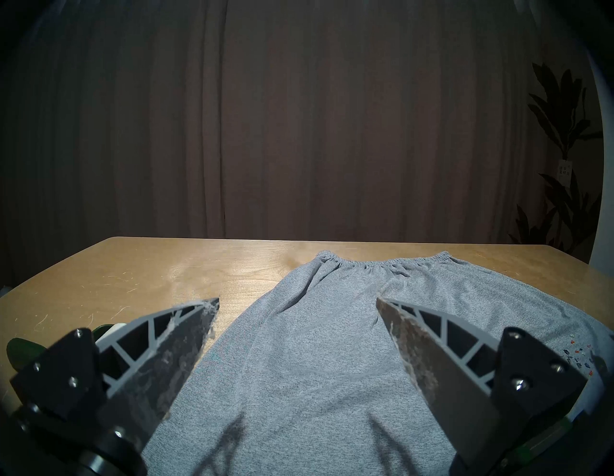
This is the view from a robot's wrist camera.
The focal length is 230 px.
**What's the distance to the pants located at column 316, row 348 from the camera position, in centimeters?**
Maybe 21.1 centimeters.

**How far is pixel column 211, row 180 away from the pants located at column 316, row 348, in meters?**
The distance is about 1.033 meters.

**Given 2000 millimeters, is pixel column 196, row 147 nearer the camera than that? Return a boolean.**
true

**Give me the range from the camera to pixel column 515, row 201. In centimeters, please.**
Approximately 112.2 centimeters.

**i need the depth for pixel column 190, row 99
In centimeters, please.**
It's roughly 95.9 centimeters from the lens.

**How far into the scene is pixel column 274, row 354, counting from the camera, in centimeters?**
19.7 centimeters, roughly.

